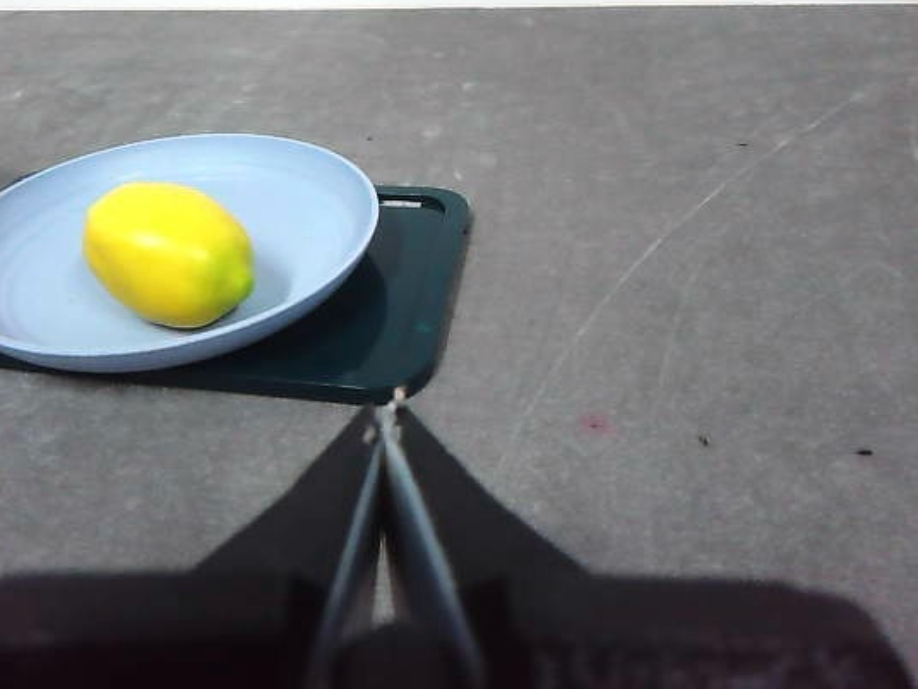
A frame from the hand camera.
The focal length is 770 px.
Question: How wide do my fingers need to spread to hold the yellow lemon?
Answer: The real-world width of the yellow lemon is close to 7.3 cm.

Question: Please report the distance between the lens and the light blue plate.
Answer: From the viewpoint of this photo, the light blue plate is 39.7 cm away.

Question: Estimate depth: the flat black tray.
Answer: Relative to the camera, the flat black tray sits at a depth of 33.3 cm.

